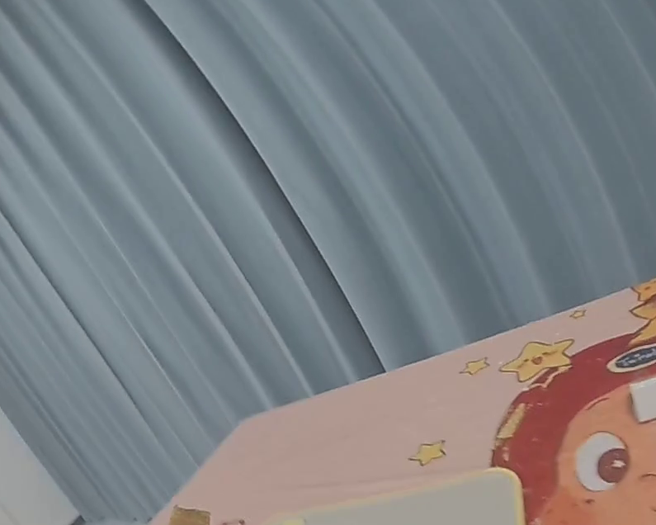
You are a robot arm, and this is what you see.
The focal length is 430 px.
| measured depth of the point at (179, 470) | 1784 mm |
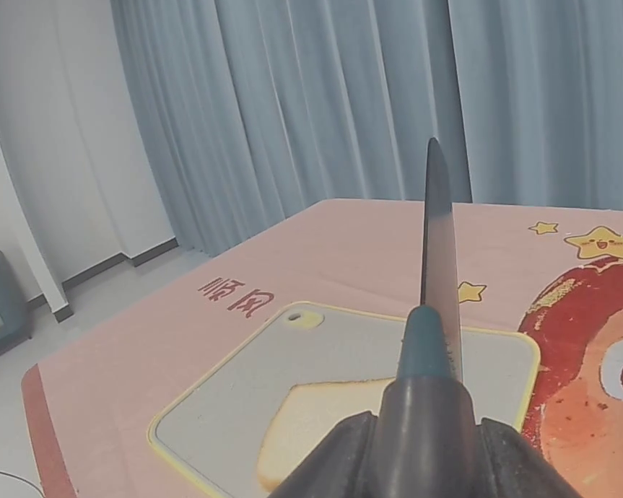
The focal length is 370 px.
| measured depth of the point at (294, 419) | 239 mm |
